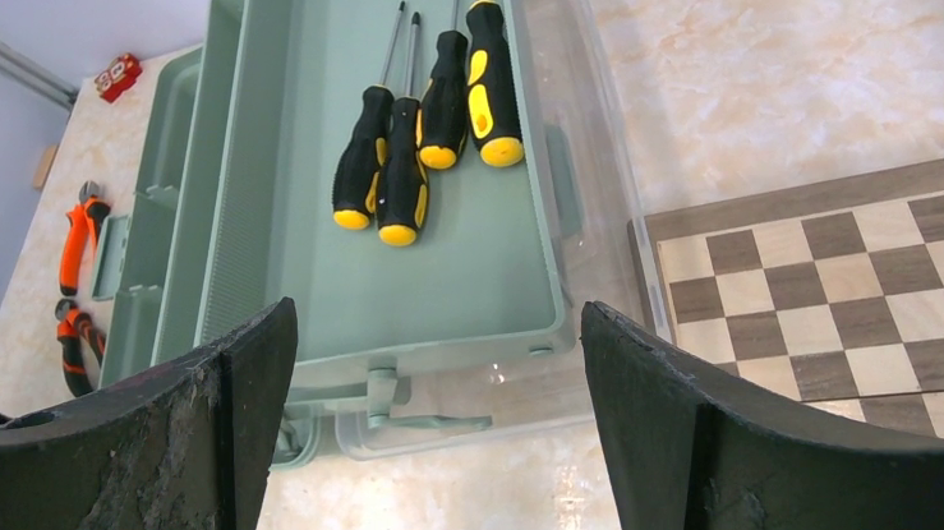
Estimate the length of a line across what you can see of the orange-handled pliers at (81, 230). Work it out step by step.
Actual size ≈ 14.8 cm
Edges: (61, 290), (97, 184)
Size in the image = sqrt((97 - 61)^2 + (290 - 184)^2) = 112 px
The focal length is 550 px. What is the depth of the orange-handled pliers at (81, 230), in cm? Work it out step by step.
Depth = focal length * actual size / size in the image = 550 * 14.8 / 112 = 72.7 cm
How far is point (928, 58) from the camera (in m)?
0.405
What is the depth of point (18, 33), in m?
0.798
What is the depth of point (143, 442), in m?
0.073
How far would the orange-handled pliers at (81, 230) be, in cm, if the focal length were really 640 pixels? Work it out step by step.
Depth = focal length * actual size / size in the image = 640 * 14.8 / 112 = 84.6 cm
